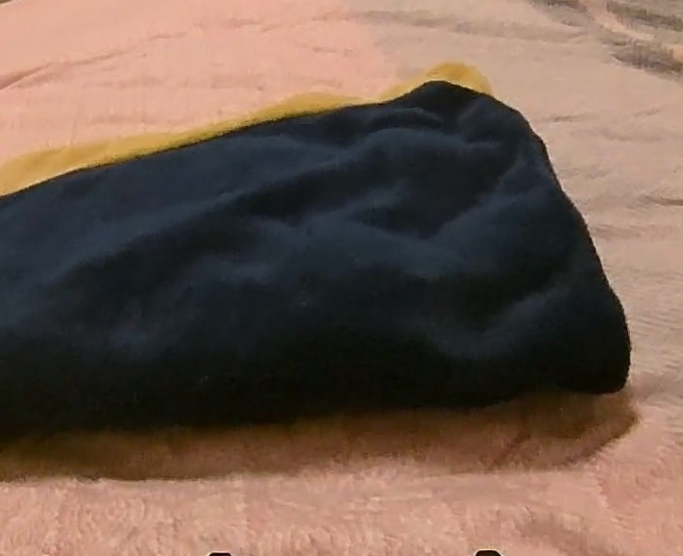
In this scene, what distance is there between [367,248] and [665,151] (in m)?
0.267

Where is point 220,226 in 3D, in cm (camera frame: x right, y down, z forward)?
(-5.3, -2.3, 31.2)

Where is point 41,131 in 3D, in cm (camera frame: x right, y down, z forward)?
(-28.8, -15.1, 64.1)

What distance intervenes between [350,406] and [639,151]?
0.973 feet

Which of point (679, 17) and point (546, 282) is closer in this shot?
point (546, 282)

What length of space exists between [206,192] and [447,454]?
0.581 ft

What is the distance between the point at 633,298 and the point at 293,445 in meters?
0.176

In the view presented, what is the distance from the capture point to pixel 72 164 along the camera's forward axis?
0.460 metres

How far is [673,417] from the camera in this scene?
0.262 meters

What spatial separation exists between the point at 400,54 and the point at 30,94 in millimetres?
413

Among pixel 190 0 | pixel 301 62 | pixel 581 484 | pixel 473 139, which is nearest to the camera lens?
pixel 581 484

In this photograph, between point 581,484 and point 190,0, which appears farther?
point 190,0

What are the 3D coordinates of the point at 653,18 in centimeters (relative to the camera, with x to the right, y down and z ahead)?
(33.2, -29.3, 68.8)

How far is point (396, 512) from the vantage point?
0.769 feet

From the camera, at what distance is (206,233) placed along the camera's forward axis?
0.308m

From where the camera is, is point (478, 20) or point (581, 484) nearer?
point (581, 484)

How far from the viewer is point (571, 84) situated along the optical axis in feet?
1.839

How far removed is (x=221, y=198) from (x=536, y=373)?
167mm

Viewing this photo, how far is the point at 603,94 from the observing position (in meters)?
0.533

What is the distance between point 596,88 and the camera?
0.549 m

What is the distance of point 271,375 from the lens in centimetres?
26.5

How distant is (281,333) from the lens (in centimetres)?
26.7

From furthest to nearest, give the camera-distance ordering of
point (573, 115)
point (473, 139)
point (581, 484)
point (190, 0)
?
point (190, 0) → point (573, 115) → point (473, 139) → point (581, 484)
